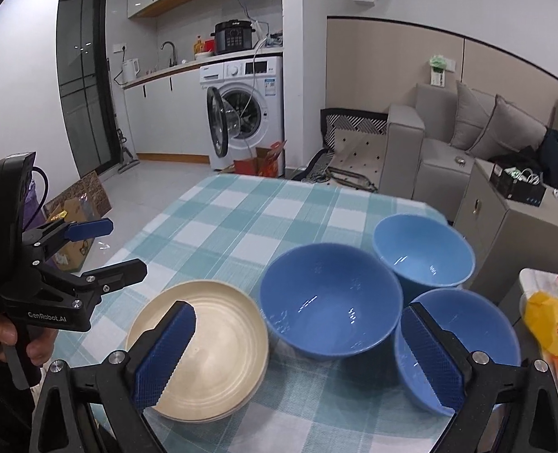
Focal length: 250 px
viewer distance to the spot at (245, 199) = 634 mm
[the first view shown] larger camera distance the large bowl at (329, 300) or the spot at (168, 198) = the spot at (168, 198)
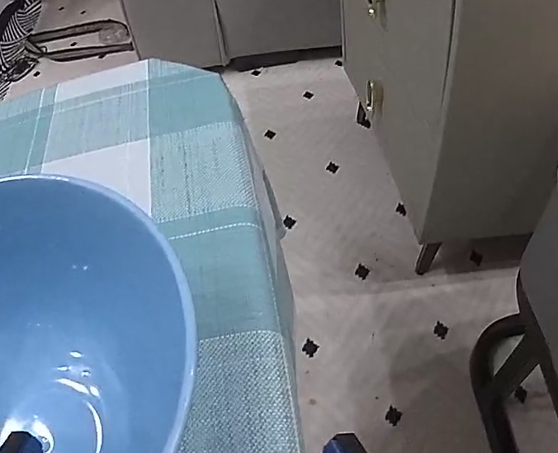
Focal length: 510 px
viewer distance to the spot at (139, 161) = 310 mm
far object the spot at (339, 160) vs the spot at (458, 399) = the spot at (339, 160)
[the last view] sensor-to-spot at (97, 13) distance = 1489 mm
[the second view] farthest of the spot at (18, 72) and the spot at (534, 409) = the spot at (18, 72)
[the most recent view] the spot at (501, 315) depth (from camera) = 722 mm
